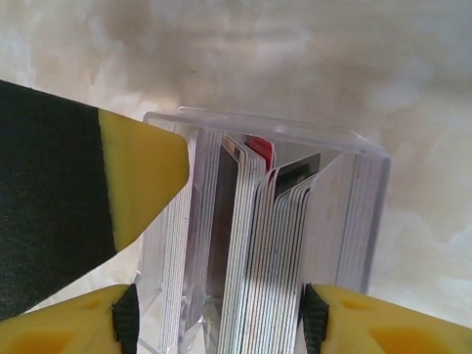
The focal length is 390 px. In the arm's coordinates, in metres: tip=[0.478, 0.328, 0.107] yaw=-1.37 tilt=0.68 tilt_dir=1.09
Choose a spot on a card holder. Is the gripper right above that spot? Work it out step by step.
Card holder: at (276, 212)
Spot straight below the gripper: (265, 273)
Offset right in the image ≈ 0.004 m
Offset up in the image ≈ 0.019 m
Image right, in the arm's axes = (cos(yaw), sin(yaw)) = (cos(-1.37), sin(-1.37)) = (0.199, -0.980)
Image up, in the arm's axes = (-sin(yaw), cos(yaw)) = (0.980, 0.199)
Move = offset right * image right + offset up * image up = 0.004 * (0.199, -0.980) + 0.019 * (0.980, 0.199) = (0.019, 0.000) m
New position = tip + move = (0.478, 0.328) + (0.019, 0.000) = (0.497, 0.328) m
Distance to move = sqrt(0.019^2 + 0.000^2) = 0.019 m
Lined up (within 0.02 m)? 0.019 < 0.02, so yes
